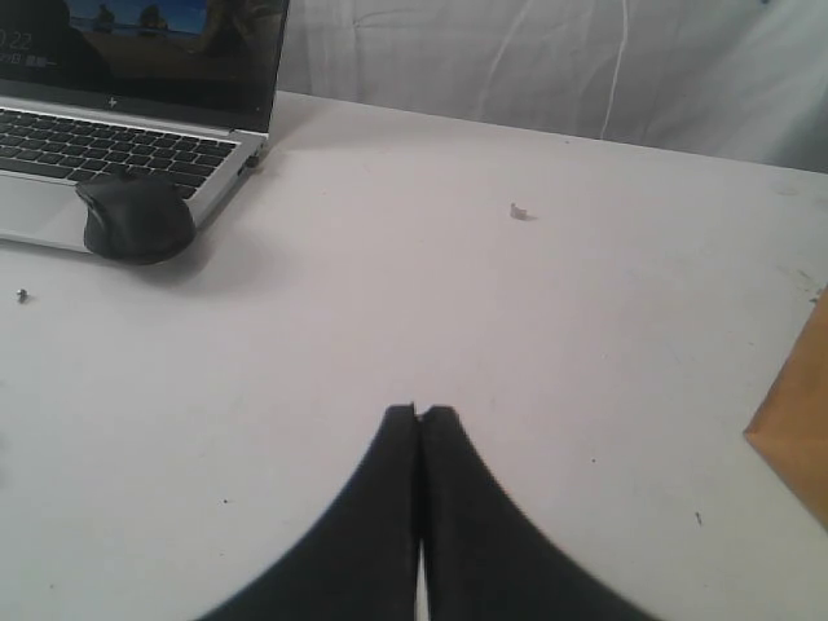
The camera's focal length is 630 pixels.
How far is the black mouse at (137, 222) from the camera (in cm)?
42.7
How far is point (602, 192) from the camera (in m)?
0.575
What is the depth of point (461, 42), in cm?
73.8
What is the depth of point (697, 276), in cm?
48.3
